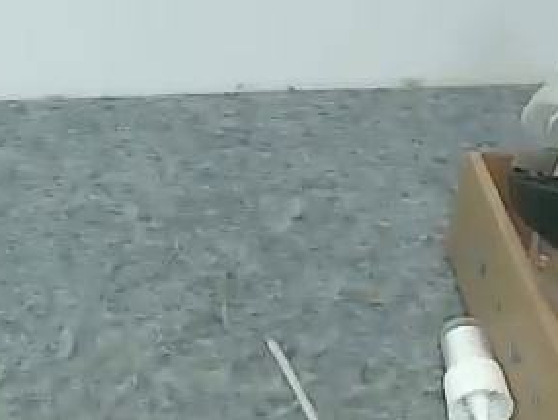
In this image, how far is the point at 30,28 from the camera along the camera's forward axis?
0.465m

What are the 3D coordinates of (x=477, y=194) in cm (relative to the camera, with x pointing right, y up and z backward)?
(8.0, 0.6, -35.8)

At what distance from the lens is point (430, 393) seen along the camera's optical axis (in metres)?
0.328

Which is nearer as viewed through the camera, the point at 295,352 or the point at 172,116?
the point at 295,352

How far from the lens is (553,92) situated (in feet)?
1.076

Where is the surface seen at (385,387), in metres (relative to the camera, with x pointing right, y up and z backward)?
(0.041, -0.067, -0.329)

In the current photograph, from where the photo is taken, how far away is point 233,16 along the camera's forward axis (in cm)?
47.9

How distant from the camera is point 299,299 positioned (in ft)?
1.204

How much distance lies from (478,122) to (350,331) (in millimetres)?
191

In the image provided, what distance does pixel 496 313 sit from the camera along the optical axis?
333 mm

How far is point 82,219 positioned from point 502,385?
0.658ft

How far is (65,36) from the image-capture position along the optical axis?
1.541 ft

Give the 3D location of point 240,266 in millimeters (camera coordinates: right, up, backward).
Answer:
(-17, -25, -383)

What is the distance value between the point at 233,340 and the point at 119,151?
0.144 metres

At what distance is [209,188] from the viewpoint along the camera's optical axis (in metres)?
0.428

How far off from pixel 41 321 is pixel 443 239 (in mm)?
182

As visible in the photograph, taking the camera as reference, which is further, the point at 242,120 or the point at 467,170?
the point at 242,120

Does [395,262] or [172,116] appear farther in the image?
[172,116]

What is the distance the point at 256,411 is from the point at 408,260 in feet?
0.369

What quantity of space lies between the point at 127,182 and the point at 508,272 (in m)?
0.191

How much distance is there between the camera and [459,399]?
0.311m
